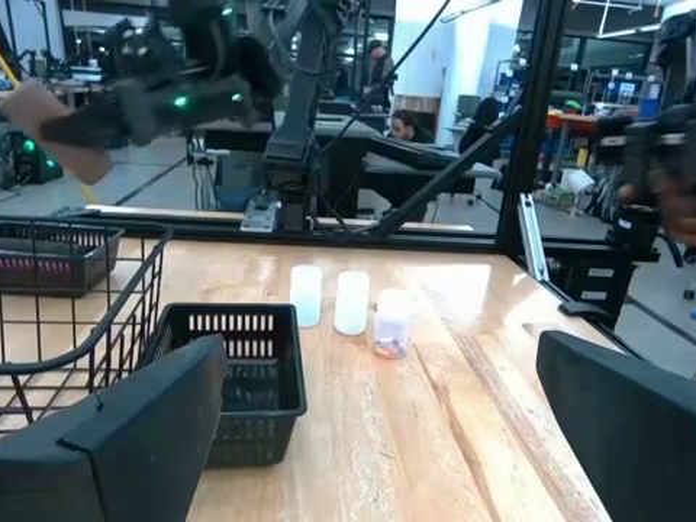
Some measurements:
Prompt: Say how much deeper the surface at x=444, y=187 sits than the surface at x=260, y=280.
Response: 15.2 cm

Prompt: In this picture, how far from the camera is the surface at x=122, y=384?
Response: 7.7 cm

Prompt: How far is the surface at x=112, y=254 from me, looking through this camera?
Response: 57.7 cm

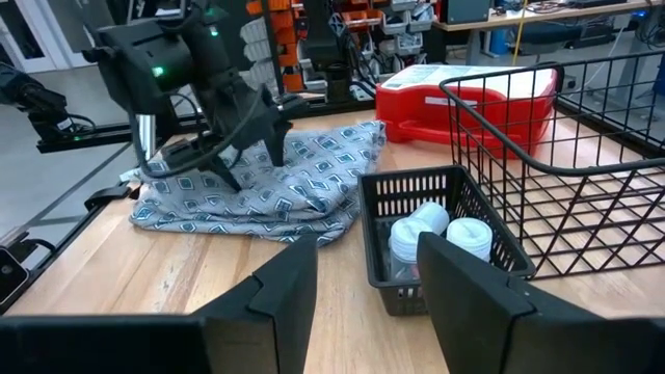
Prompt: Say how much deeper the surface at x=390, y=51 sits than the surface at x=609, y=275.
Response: 193.1 cm

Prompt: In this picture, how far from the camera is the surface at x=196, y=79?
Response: 35.2 cm

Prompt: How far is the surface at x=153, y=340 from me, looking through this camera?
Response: 3.7 cm

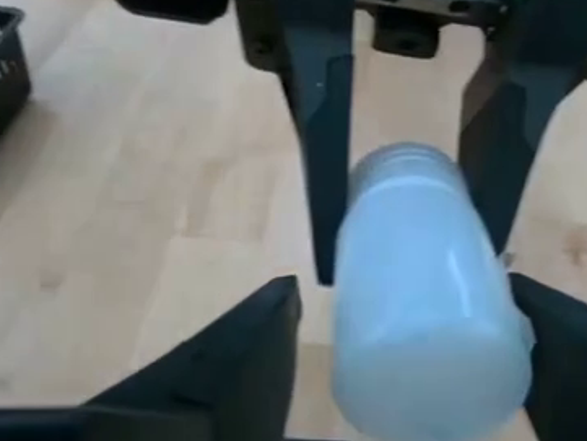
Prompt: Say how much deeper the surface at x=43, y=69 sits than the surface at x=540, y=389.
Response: 27.6 cm

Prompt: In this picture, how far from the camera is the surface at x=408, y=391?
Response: 8.3 cm

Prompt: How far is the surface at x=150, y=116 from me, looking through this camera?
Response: 32.8 cm

